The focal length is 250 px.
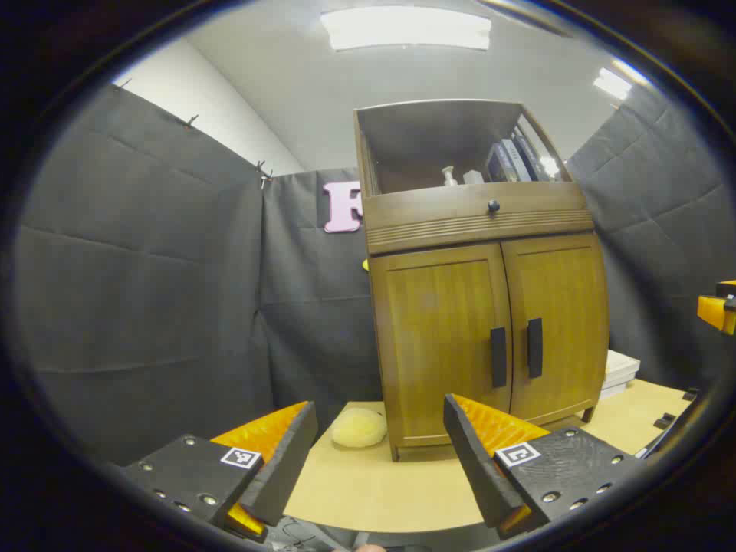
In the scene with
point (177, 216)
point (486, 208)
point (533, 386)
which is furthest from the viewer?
point (177, 216)

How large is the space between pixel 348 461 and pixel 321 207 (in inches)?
51.22

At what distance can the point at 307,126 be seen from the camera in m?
2.23

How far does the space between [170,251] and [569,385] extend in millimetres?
1222

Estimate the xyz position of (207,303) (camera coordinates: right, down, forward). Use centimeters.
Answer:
(-61.6, 11.9, 79.0)

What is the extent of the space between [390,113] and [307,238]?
0.80m

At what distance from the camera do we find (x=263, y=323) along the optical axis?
3.602 ft

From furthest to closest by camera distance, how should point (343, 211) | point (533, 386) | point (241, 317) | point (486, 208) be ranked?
1. point (343, 211)
2. point (241, 317)
3. point (486, 208)
4. point (533, 386)

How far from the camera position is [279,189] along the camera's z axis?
4.371 feet

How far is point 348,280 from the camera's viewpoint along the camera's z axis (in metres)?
1.16

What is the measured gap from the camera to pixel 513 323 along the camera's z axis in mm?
416

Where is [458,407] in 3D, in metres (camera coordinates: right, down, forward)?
(0.055, 0.092, 0.124)

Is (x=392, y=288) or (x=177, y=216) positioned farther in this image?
(x=177, y=216)

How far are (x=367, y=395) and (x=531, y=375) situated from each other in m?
0.88

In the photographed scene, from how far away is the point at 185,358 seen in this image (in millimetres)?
617

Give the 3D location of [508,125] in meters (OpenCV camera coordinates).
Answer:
(0.514, -0.639, 0.633)

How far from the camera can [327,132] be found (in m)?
2.35

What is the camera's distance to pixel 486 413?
10.8cm

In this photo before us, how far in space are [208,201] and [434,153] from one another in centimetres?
102.9

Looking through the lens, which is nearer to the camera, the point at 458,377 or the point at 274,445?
the point at 274,445

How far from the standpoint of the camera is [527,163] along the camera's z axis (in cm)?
61.5

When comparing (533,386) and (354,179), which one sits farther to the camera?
(354,179)

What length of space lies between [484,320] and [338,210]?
1051 millimetres
